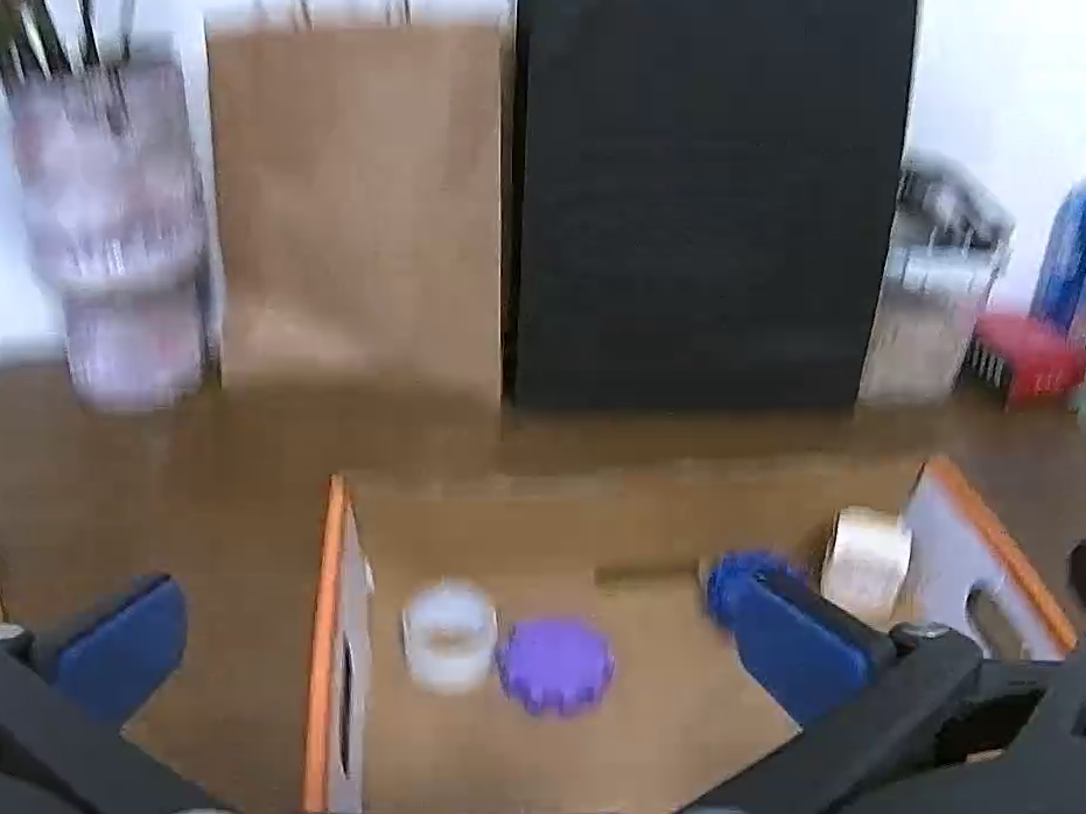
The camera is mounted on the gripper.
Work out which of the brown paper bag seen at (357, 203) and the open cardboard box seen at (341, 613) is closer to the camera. open cardboard box
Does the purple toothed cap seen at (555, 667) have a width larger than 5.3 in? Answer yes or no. no
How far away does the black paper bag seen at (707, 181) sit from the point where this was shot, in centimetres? 52.8
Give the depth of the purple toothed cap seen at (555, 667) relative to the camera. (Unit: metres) 0.384
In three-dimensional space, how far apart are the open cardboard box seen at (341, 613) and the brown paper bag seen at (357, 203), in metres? 0.312
